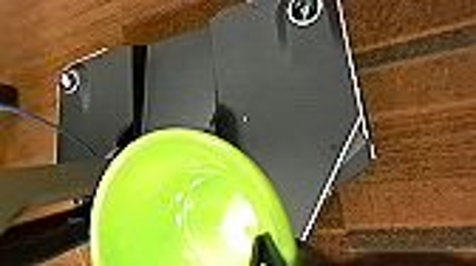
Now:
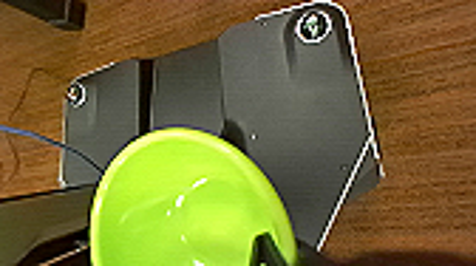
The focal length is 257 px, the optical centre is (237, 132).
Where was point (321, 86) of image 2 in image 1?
[312, 69]
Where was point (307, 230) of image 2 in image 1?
[296, 209]
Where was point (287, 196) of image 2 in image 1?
[278, 177]
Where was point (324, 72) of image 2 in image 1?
[315, 54]
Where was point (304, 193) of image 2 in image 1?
[294, 174]
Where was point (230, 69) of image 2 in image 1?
[222, 53]
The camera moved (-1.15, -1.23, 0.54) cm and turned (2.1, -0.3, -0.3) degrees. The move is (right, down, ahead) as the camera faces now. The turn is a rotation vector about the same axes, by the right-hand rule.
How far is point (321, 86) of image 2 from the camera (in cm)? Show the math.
In image 1: (312, 69)
Lens distortion: small
Without the rotation = (312, 69) rotated by (-2.1, 0.3, 0.3) degrees = (313, 79)
Disparity in x = 313 − 321 = -8 px, too small to triangulate
Estimated depth ≈ 40.8 cm
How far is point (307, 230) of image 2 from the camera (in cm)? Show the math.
In image 1: (296, 209)
Lens distortion: small
Without the rotation = (296, 209) rotated by (-2.1, 0.3, 0.3) degrees = (298, 220)
Disparity in y = 220 − 230 = -10 px
Pixels from centre = 220 − 132 = 88 px
Depth = (focal length × move down − pixels from centre × move ahead) / disparity = (257 × (-1.23) − 88 × 0.54) / (-10) = (-316.11 − 47.52) / (-10) = -363.63 / (-10) = 36.4 cm
